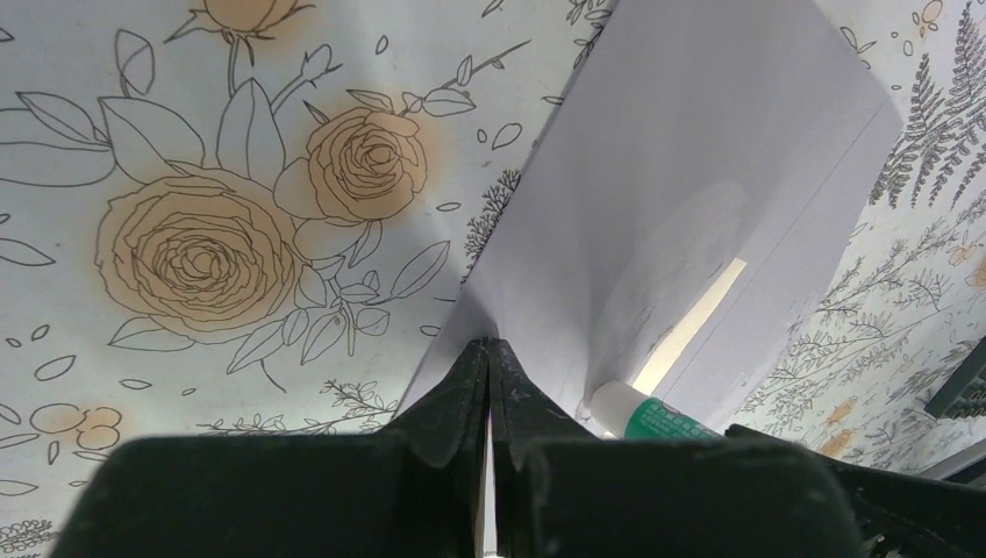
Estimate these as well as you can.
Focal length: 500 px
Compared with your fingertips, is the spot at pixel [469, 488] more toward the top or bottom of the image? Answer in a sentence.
The spot at pixel [469, 488] is closer to the bottom edge than the fingertips.

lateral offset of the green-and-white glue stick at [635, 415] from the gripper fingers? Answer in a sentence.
Measured left/right from the fingertips, the green-and-white glue stick at [635, 415] sits 1.9in right.

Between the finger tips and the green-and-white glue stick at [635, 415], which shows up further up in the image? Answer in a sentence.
In the image, the finger tips appear further up.

